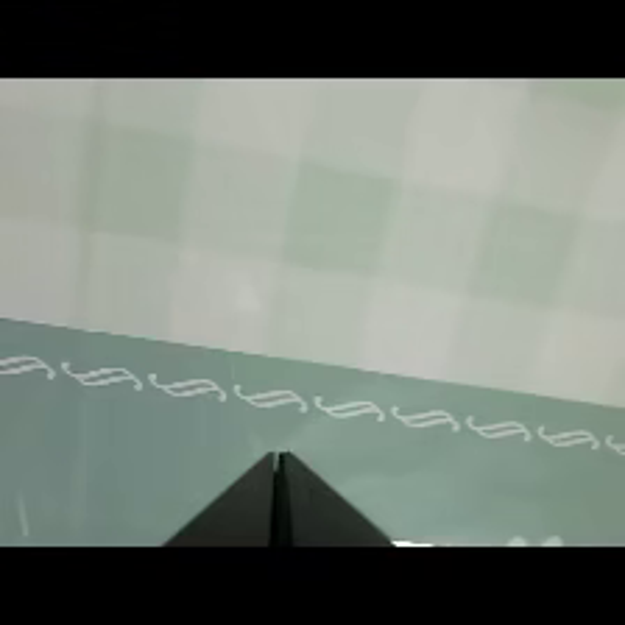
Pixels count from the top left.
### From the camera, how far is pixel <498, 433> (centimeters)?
31 cm.

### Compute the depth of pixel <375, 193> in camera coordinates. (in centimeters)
27 cm.

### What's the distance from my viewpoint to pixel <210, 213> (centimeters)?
26 cm.

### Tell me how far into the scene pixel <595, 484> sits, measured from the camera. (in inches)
13 in.

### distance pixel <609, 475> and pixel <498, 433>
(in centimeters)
7 cm.

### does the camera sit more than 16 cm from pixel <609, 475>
Yes.

